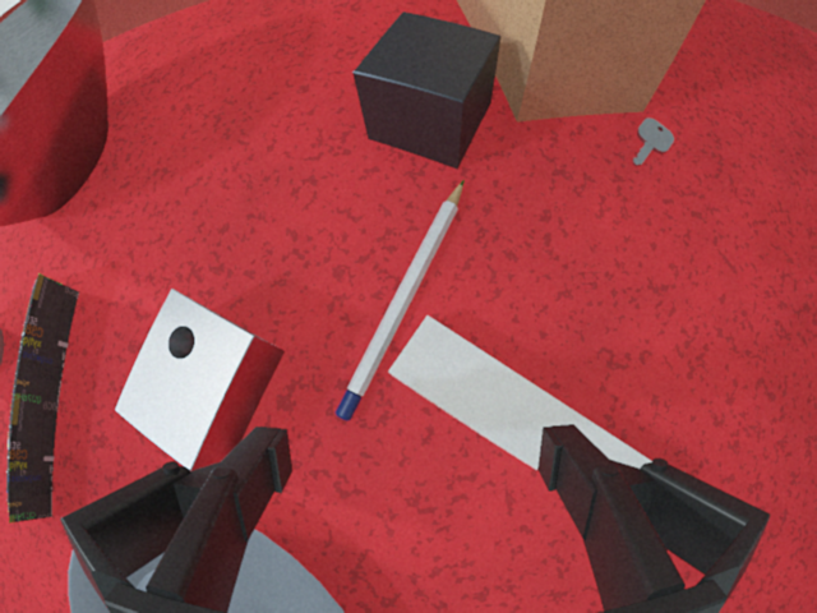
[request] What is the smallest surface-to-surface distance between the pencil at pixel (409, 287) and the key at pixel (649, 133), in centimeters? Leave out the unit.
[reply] 10.2
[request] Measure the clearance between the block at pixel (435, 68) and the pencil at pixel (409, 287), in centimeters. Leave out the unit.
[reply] 0.9
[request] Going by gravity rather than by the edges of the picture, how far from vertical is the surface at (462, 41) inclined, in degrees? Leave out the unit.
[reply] 90
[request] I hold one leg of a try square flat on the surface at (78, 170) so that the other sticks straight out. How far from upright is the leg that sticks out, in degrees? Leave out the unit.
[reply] 57
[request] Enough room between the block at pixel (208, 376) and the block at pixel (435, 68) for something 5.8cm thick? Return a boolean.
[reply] True
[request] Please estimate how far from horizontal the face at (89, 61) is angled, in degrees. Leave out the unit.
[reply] 68
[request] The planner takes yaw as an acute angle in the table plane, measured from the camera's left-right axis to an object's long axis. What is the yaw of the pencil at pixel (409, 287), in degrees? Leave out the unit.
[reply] 64
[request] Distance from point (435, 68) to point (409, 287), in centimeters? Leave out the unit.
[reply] 10.1
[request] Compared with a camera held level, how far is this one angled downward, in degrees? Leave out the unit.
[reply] 74
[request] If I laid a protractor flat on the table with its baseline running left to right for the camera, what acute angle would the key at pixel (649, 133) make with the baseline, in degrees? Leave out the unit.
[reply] 47
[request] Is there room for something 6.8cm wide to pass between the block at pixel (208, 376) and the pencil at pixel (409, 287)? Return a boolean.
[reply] False
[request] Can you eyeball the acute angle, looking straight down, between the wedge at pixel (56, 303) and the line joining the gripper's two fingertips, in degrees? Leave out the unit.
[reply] 84
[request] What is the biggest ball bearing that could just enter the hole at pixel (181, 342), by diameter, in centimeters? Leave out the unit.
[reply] 1.5
